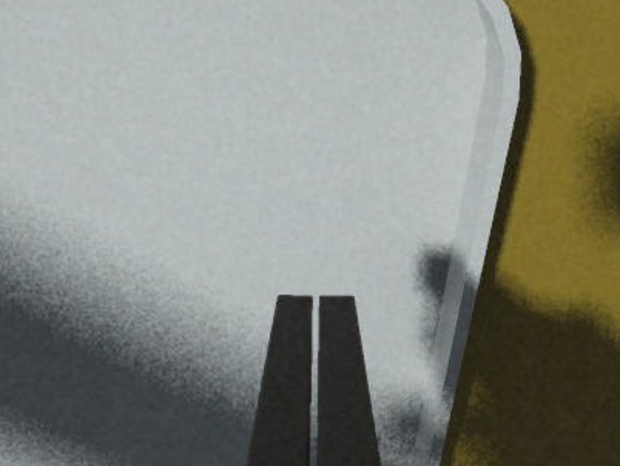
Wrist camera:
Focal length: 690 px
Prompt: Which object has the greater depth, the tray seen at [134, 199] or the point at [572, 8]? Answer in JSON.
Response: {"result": "tray seen at [134, 199]"}

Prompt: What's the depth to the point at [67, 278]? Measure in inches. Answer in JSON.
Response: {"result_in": 8.6}

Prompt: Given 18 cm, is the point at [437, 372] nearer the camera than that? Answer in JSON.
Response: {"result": false}

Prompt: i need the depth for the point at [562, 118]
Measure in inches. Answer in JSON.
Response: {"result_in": 7.5}

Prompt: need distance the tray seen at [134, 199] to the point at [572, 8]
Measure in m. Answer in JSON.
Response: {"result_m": 0.132}

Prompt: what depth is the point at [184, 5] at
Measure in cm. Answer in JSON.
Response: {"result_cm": 17.4}

